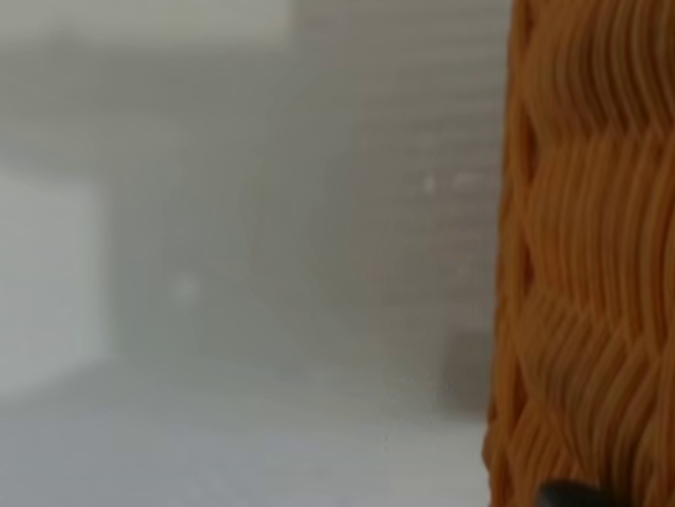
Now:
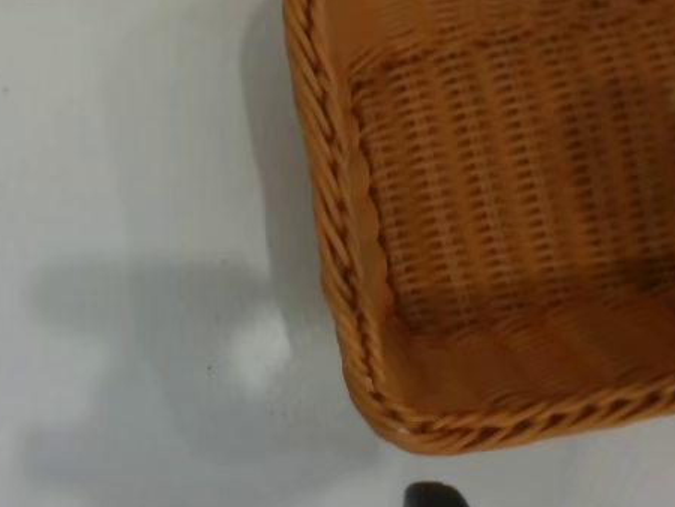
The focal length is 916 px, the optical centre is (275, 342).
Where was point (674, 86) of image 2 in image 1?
out of view
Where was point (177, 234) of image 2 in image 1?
[179, 352]
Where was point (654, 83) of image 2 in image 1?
out of view
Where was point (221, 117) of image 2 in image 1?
[296, 148]
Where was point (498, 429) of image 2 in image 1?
out of view
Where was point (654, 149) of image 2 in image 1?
out of view
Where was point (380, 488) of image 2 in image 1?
out of view
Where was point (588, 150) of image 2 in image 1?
out of view
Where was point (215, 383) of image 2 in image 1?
out of view
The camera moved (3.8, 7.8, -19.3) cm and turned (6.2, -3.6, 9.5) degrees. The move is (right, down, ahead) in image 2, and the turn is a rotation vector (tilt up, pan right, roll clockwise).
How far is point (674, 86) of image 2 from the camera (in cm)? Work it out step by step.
Match in image 1: out of view, so can't triangulate
Depth by eye ~ 41.7 cm
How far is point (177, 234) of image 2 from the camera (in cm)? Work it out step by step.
Match in image 1: (179, 352)
Lens distortion: small
With the camera's turn undone = (179, 352) rotated by (-6.2, 3.6, -9.5) degrees = (247, 462)
Shift in y = 462 - 234 = 228 px
Pixels from centre = 462 - 342 = 120 px
Depth = (focal length * move down - pixels from centre * move ahead) / shift = (916 * 7.8 - 120 * (-19.3)) / 228 = (7144.8 - (-2316)) / 228 = 9460.8 / 228 = 41.5 cm
